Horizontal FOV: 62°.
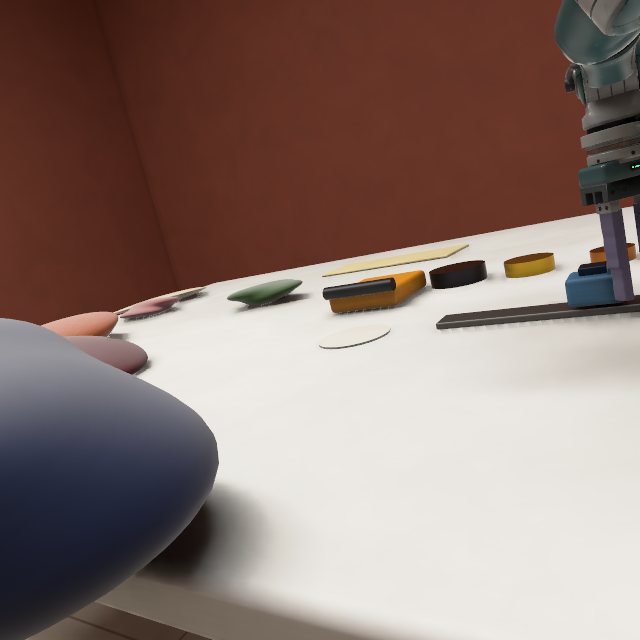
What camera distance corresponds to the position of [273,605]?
0.933 ft

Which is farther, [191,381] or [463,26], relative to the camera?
[463,26]

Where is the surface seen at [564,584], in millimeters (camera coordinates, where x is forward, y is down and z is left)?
(243, 120, -111)

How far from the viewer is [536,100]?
3.68 meters

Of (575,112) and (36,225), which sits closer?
(575,112)

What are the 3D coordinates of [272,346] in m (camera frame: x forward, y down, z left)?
(0.876, 0.043, 0.078)

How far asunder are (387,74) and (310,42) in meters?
0.75

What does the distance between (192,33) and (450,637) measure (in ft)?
18.36

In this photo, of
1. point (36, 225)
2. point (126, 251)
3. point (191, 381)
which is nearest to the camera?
point (191, 381)

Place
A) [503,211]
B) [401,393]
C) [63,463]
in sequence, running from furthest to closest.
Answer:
[503,211] > [401,393] > [63,463]

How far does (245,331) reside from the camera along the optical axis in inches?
42.13

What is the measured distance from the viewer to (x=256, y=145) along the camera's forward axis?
4922 millimetres

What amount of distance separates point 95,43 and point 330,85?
2666mm

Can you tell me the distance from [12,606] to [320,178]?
15.278 feet

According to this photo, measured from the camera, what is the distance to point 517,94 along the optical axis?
3.73m

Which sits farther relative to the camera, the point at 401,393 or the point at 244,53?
the point at 244,53

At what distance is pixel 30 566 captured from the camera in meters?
0.24

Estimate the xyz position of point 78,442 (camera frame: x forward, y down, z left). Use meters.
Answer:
(0.275, 0.063, 0.124)

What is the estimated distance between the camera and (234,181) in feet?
16.94

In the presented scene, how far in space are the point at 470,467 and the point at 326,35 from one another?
4602 mm

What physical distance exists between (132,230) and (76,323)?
14.706 feet

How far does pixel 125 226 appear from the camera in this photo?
5.45 meters

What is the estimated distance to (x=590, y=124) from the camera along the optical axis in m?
0.56
